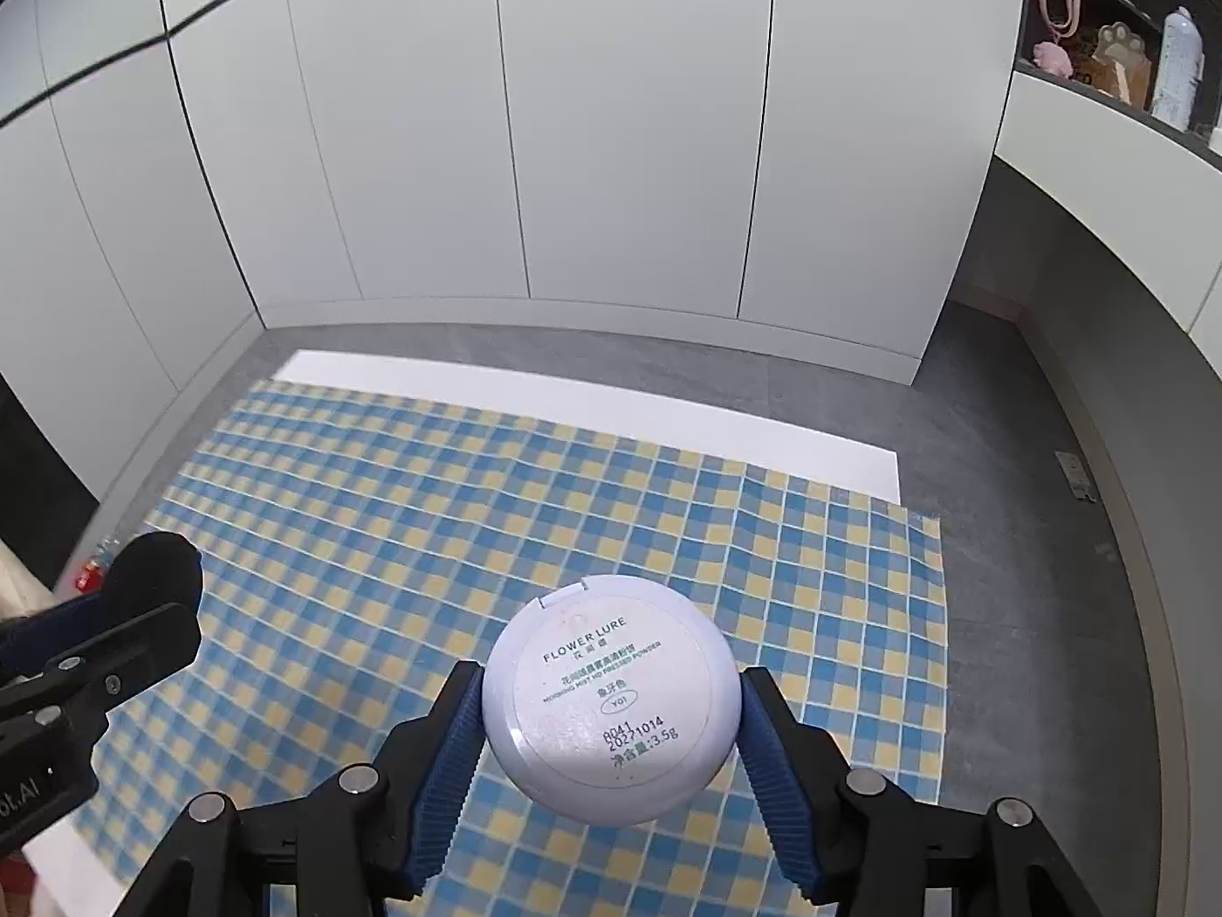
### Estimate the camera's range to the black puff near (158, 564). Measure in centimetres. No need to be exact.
12 cm

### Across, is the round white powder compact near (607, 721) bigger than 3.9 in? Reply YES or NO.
NO

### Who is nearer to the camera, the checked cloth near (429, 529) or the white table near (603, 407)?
The checked cloth

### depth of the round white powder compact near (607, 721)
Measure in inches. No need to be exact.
4 in

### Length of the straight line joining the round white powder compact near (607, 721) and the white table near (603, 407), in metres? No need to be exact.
0.30 m

